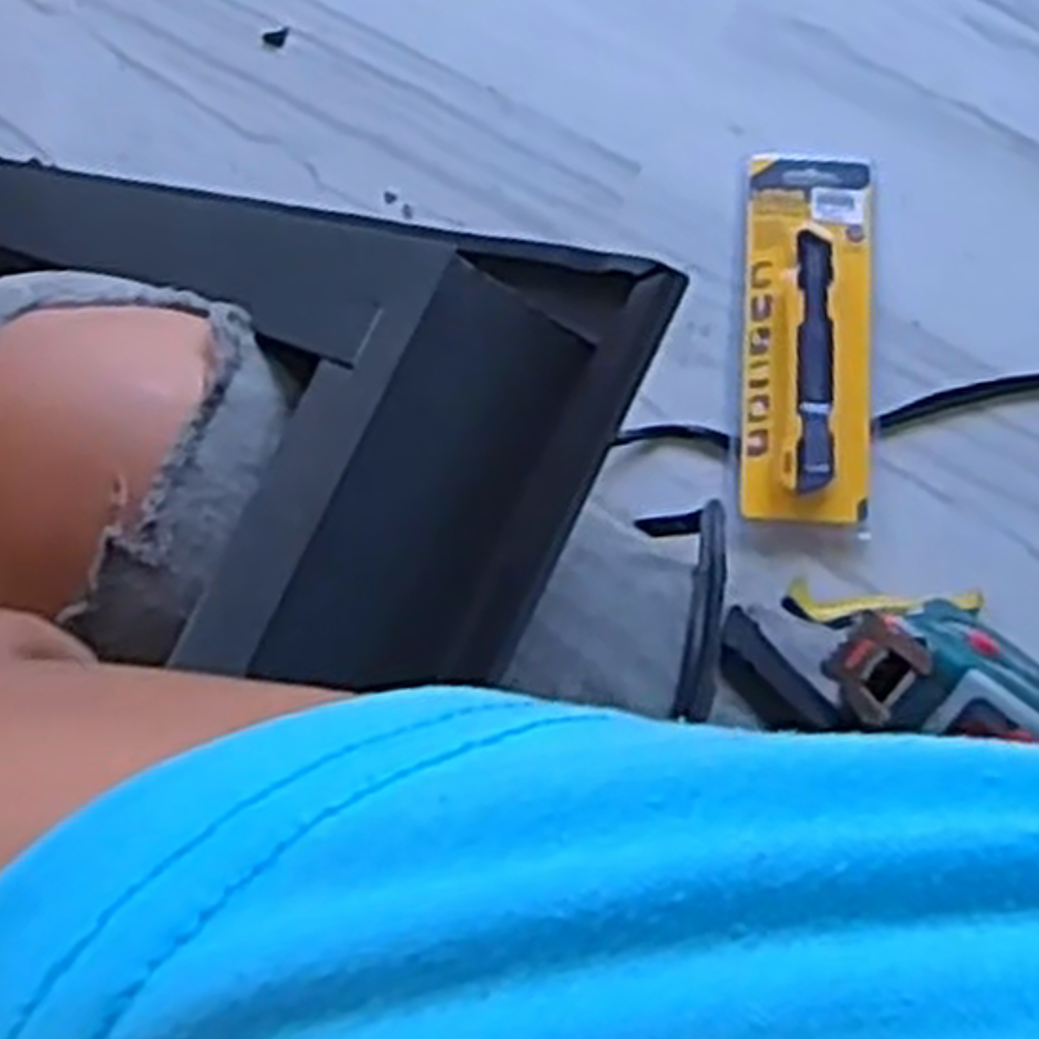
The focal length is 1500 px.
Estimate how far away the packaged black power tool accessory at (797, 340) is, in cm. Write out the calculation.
Edge pixels: (806, 155), (802, 524)
Physical size ≈ 20.8 cm
Apparent size = √((806 - 802)² + (524 - 155)²) = 369 px
Depth = focal length × physical size / apparent size = 1500 × 20.8 / 369 = 84.6 cm
